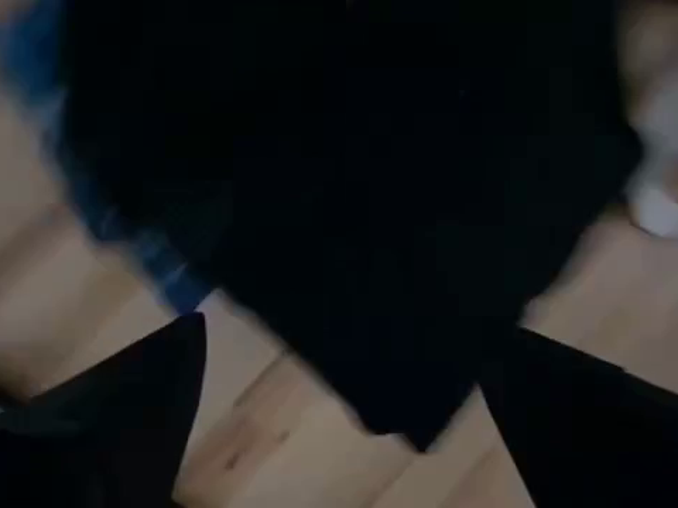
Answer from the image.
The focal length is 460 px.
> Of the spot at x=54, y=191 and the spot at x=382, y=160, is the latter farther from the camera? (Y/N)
Y
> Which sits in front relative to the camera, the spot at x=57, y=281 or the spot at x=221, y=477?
The spot at x=57, y=281
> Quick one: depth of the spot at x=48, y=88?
21.9 centimetres
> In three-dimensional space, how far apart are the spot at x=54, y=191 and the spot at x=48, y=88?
5.2 centimetres
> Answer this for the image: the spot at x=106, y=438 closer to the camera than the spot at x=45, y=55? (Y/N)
Y
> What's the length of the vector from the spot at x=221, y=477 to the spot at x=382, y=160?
22.5 centimetres
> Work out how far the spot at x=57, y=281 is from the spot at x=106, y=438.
21.3 centimetres
